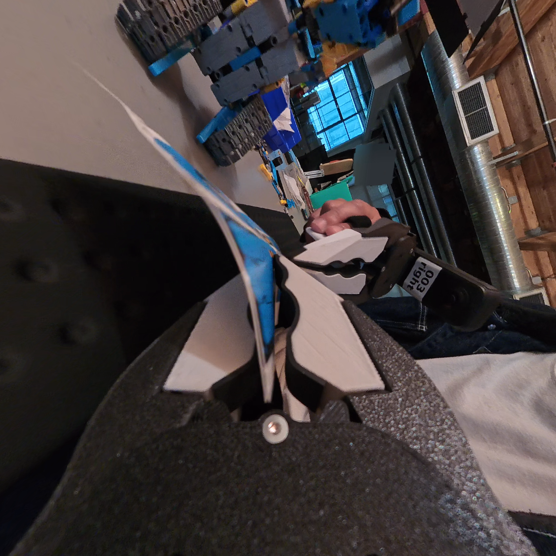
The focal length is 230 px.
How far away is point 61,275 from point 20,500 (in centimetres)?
6.4

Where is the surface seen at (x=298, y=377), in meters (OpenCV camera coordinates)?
(0.006, 0.031, 0.072)

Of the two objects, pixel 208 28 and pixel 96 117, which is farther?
pixel 208 28

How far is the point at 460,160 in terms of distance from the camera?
3.16 m

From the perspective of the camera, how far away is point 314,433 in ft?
0.17

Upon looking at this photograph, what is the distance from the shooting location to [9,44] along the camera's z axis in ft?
0.38

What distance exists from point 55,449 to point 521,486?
32.8cm

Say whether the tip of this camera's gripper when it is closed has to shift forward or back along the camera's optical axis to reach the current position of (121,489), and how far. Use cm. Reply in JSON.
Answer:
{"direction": "back", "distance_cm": 11.0}

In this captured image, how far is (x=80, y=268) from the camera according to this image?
0.09 metres

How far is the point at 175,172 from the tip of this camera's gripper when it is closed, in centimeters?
13.9

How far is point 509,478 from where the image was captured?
204 millimetres

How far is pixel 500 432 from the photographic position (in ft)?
0.77

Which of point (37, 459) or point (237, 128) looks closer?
point (37, 459)

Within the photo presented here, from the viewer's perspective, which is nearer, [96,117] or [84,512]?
[84,512]

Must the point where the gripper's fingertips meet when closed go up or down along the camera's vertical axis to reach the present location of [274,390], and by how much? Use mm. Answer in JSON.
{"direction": "down", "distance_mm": 116}

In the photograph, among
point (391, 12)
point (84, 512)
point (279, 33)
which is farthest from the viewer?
point (279, 33)

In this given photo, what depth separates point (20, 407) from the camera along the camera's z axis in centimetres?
6.2

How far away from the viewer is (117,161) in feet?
0.51

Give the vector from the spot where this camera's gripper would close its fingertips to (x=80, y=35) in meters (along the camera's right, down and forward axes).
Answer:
(-0.137, -0.154, 0.009)

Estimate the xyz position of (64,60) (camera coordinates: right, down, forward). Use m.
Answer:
(-0.131, -0.133, 0.142)

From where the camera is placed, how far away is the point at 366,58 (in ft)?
15.55

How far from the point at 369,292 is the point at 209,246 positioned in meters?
0.17

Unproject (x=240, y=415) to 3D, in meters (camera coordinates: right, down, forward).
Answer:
(-0.026, 0.094, 0.159)

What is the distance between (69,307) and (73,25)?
210 millimetres

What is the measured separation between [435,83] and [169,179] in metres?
4.40

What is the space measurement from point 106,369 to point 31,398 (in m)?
0.02

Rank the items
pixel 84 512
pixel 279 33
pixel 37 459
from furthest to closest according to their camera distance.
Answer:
pixel 279 33
pixel 37 459
pixel 84 512
